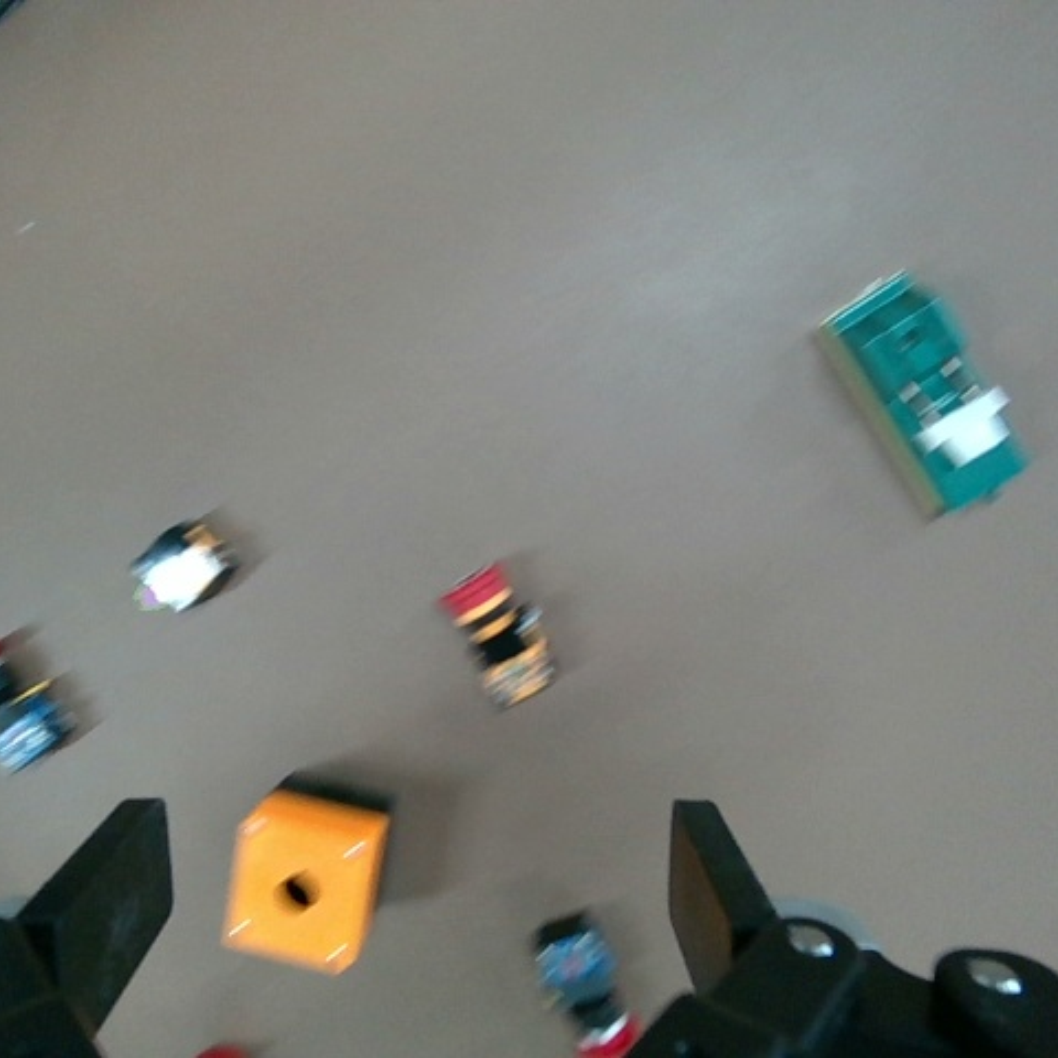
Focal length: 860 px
[request] Roughly how long would you say the load switch is?
A. 12.1 cm
B. 6.4 cm
[reply] A
[request] what depth is the load switch at
A. 28.2 cm
B. 18.6 cm
C. 42.8 cm
[reply] C
